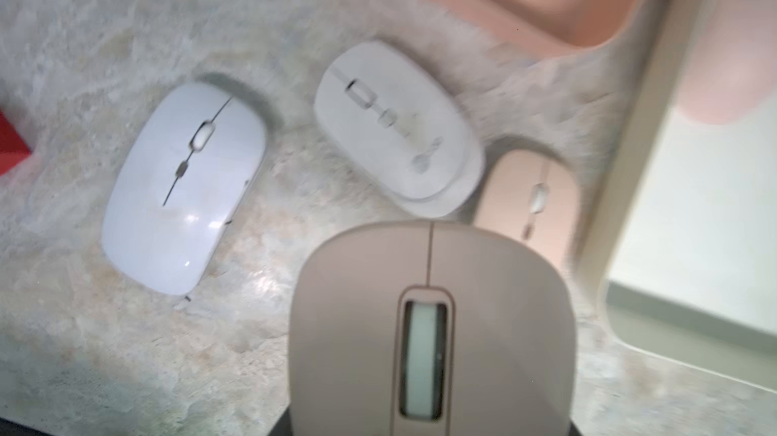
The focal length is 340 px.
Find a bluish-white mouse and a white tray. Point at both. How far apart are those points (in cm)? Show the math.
Bluish-white mouse: at (194, 157), depth ≈ 17.5 cm
White tray: at (750, 263), depth ≈ 22.8 cm
Offset in the image plane ≈ 34.2 cm
Depth offset = 22.8 - 17.5 = 5.3 cm
Total distance = √(offset in the image plane² + depth offset²) = √(34.2² + 5.3²) = 34.6 cm
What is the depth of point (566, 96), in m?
0.207
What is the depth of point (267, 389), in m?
0.218
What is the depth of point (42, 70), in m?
0.187
